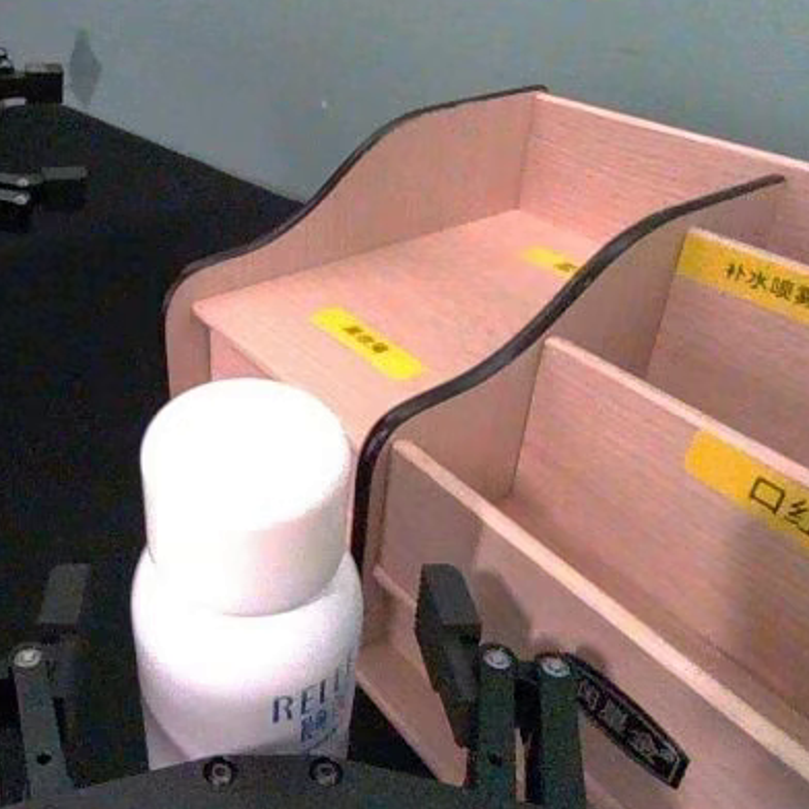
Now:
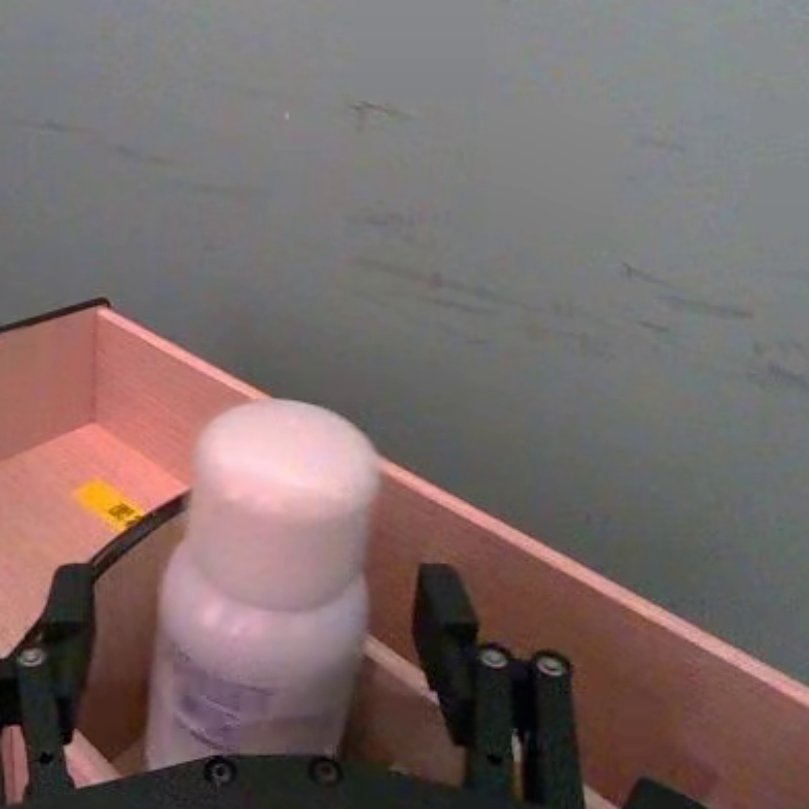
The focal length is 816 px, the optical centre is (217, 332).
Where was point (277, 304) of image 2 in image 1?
[706, 100]
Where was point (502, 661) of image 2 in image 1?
on the gripper
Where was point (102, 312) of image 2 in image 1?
[540, 96]
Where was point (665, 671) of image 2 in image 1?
out of view
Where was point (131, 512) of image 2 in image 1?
[576, 269]
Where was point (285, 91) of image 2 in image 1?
out of view
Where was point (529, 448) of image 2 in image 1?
out of view
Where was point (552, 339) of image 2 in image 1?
out of view
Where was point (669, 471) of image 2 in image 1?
out of view
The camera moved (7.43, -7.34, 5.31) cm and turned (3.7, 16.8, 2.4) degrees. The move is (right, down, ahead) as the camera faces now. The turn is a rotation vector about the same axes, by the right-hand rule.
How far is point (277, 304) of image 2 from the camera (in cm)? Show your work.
In image 1: (706, 100)
Lens distortion: small
Corrected for the turn = (706, 100) rotated by (-3.7, -16.8, -2.4) degrees = (410, 166)
Disparity in y = 166 - 304 = -138 px
Pixels from centre = 166 - 332 = -166 px
Depth = (focal length * move down - pixels from centre * move ahead) / disparity = (816 * (-7.34) - (-166) * 5.31) / (-138) = (-5989.44 - (-881.46)) / (-138) = -5107.98 / (-138) = 37.0 cm
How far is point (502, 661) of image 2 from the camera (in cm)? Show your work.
In image 1: it moves with the camera, so can't triangulate
Estimated depth ≈ 13.8 cm
